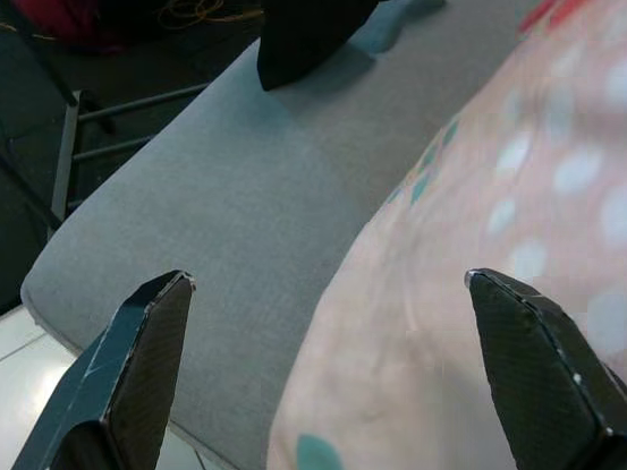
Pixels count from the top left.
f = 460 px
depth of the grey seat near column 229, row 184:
14.3 in
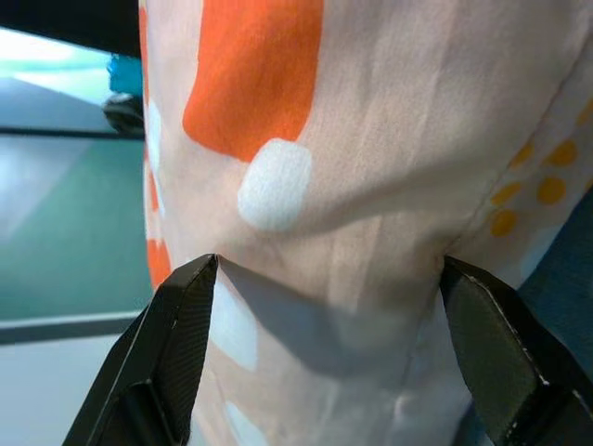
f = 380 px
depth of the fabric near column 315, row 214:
3.5 in
